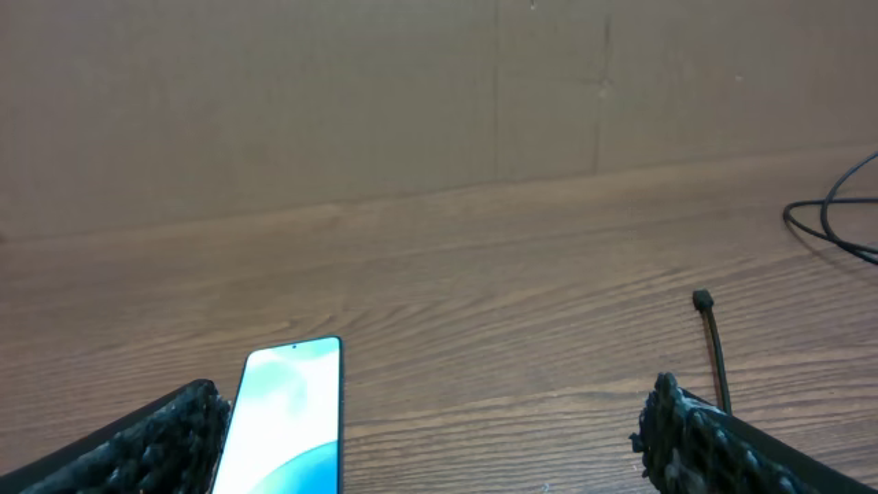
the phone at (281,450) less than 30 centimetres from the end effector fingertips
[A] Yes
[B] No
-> [A] Yes
